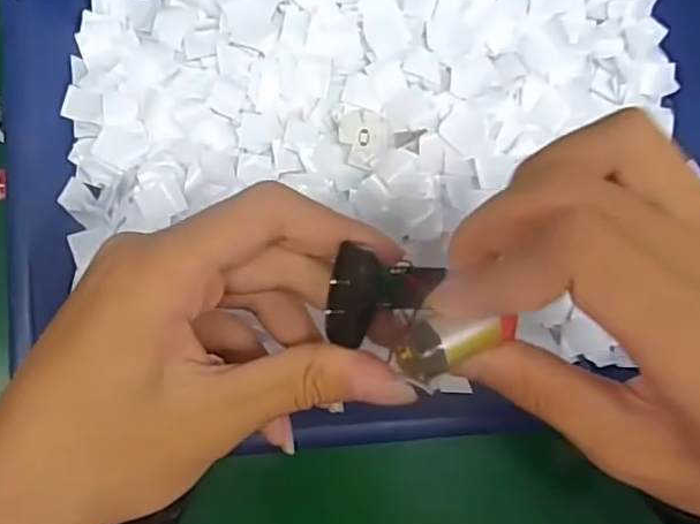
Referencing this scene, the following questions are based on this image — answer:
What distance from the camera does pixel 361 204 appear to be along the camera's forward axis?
301 millimetres

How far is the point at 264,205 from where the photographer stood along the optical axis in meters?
0.186

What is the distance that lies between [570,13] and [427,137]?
3.85 inches

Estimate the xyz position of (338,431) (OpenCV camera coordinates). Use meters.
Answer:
(-0.006, 0.075, 0.289)

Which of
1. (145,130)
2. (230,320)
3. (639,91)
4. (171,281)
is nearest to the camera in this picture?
(171,281)

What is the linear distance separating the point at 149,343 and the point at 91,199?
0.147 meters

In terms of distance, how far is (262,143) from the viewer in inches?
11.74

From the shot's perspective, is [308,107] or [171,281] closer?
[171,281]

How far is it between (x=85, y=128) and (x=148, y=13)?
6.5cm

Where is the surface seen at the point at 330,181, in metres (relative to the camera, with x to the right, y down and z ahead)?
(-0.010, -0.038, 0.301)

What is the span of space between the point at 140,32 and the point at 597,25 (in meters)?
0.223

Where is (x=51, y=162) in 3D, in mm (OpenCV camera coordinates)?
(-130, -43, 279)

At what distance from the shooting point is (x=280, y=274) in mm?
201

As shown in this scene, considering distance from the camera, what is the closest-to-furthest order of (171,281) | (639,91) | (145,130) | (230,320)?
(171,281), (230,320), (145,130), (639,91)

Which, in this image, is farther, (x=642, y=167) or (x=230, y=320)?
(x=230, y=320)

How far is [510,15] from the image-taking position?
322 mm

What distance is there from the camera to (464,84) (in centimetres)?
31.2

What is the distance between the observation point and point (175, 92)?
0.294m

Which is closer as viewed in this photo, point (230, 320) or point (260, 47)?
point (230, 320)

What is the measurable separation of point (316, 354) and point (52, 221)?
0.504 feet

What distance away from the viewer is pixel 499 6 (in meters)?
0.322

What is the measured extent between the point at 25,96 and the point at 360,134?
147 millimetres

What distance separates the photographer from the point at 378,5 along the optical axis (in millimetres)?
313
